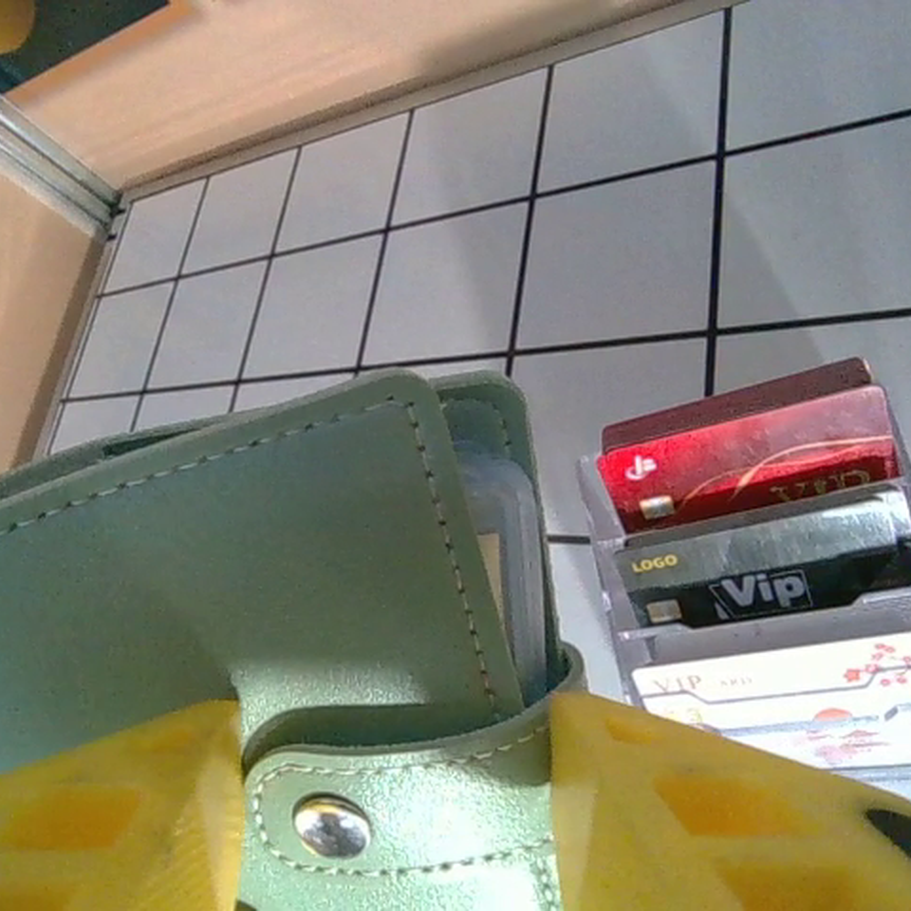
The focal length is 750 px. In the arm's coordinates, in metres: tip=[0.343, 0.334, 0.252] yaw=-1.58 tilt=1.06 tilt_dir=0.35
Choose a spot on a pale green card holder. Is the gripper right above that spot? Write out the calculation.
Pale green card holder: at (190, 570)
Where the gripper would land: (393, 740)
Gap right in the image ≈ -0.003 m
Gap up in the image ≈ 0.013 m
Image right, in the arm's axes = (cos(yaw), sin(yaw)) = (cos(-1.58), sin(-1.58)) = (-0.009, -1.000)
Image up, in the arm's axes = (-sin(yaw), cos(yaw)) = (1.000, -0.009)
Move = gap right * image right + gap up * image up = -0.003 * (-0.009, -1.000) + 0.013 * (1.000, -0.009) = (0.013, 0.003) m
Goal = tip + move = (0.343, 0.334) + (0.013, 0.003) = (0.356, 0.337) m
Length of the move = sqrt(0.013^2 + 0.003^2) = 0.013 m
Lined up (within 0.02 m)? 0.013 < 0.02, so yes
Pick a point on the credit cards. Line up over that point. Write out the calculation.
Credit cards: at (758, 570)
Where the gripper would land: (393, 740)
Gap right in the image ≈ 0.030 m
Gap up in the image ≈ 0.072 m
Image right, in the arm's axes = (cos(yaw), sin(yaw)) = (cos(-1.58), sin(-1.58)) = (-0.009, -1.000)
Image up, in the arm's axes = (-sin(yaw), cos(yaw)) = (1.000, -0.009)
Move = gap right * image right + gap up * image up = 0.030 * (-0.009, -1.000) + 0.072 * (1.000, -0.009) = (0.072, -0.031) m
Goal = tip + move = (0.343, 0.334) + (0.072, -0.031) = (0.415, 0.303) m
Length of the move = sqrt(0.072^2 + (-0.031)^2) = 0.078 m
Lined up to begin with (within 0.02 m)? 0.078 >= 0.02, so no
